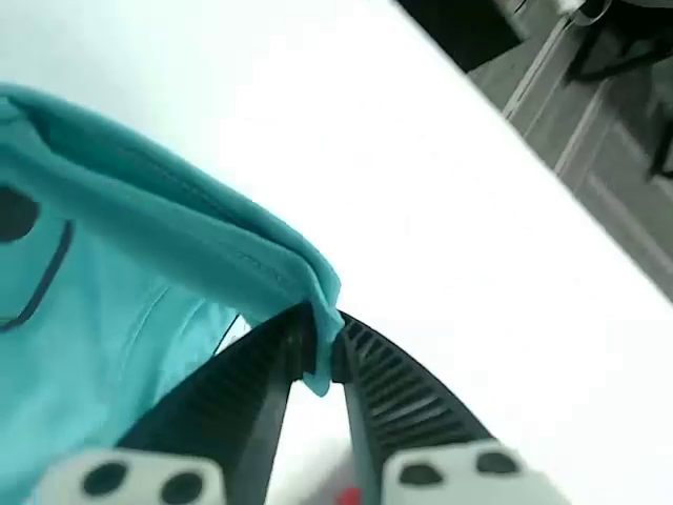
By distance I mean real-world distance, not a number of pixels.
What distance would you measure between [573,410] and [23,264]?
0.35 metres

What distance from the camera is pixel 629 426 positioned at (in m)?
0.36

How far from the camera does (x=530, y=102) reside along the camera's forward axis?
1.24 meters

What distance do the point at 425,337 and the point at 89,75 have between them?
0.24 metres

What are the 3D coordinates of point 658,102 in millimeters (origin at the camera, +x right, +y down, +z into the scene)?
(992, -433, 1443)

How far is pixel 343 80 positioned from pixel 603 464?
330 mm

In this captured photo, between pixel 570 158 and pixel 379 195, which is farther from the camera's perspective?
pixel 570 158

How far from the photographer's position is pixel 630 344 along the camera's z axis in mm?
371

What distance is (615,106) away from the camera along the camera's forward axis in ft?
4.48

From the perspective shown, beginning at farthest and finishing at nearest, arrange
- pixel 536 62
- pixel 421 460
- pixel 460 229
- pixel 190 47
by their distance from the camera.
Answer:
pixel 536 62 > pixel 460 229 > pixel 190 47 > pixel 421 460

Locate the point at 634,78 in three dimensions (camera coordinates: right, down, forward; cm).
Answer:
(89.6, -49.4, 141.0)

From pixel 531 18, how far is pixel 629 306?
115.0 cm

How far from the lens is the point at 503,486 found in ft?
0.23

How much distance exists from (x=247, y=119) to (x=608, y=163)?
53.27 inches

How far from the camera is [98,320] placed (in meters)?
0.23

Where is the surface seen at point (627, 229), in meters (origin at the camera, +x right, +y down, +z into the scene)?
(0.832, -0.045, 1.346)

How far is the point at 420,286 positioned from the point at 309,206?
0.09m

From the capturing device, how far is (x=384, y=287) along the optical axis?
29.5 centimetres

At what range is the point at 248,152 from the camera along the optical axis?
0.886 ft

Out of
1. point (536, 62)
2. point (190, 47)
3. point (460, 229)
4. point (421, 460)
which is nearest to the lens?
point (421, 460)

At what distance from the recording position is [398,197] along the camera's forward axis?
304mm

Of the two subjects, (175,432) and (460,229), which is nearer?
(175,432)
